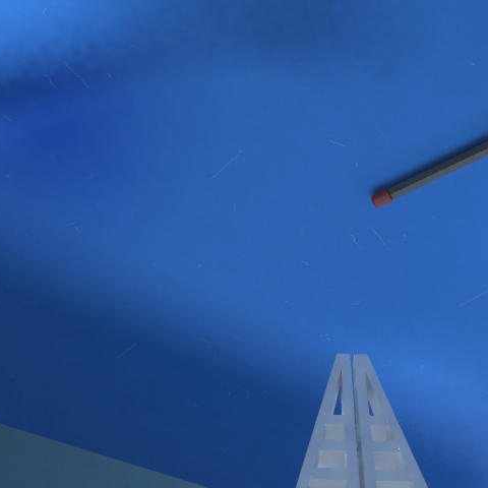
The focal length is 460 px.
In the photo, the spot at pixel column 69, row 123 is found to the left of the gripper.
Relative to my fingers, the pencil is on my right.
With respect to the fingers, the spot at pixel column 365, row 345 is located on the right.
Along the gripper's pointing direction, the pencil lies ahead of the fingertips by 15 cm.
